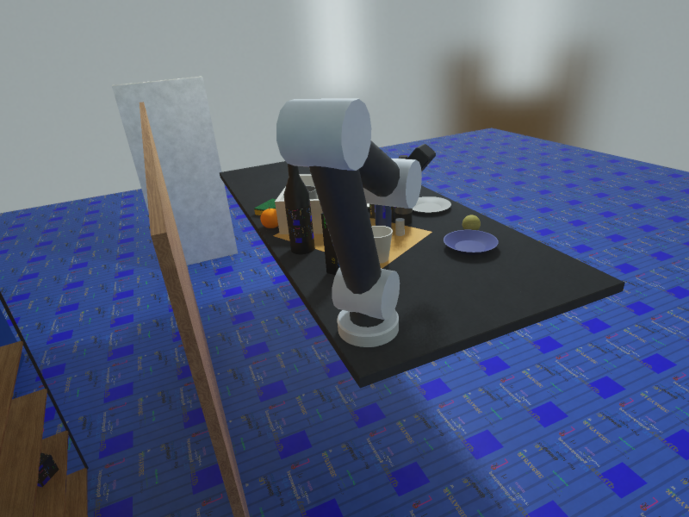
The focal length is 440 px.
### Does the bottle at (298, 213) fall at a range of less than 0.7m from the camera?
No

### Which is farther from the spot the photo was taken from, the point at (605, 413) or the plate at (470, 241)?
The point at (605, 413)

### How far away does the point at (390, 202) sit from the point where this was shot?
0.95m

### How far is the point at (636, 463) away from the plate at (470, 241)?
1.15m

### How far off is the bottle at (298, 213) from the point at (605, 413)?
1.60m

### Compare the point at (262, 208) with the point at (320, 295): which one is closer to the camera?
The point at (320, 295)

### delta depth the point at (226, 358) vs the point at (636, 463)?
0.71m

